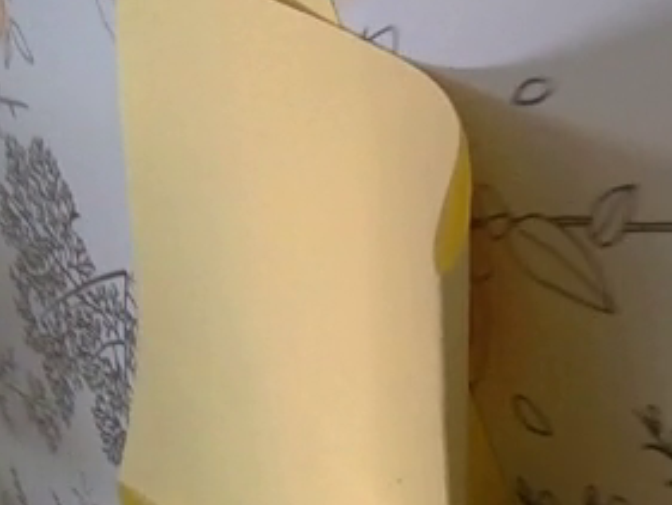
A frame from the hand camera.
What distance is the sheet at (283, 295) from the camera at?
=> 11.4 cm
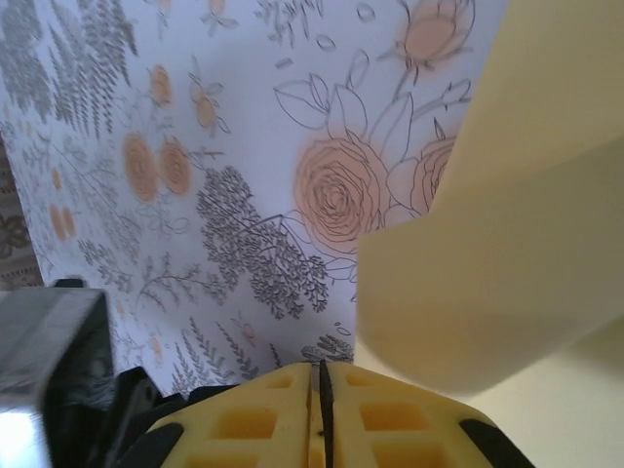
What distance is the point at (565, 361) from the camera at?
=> 9.2 cm
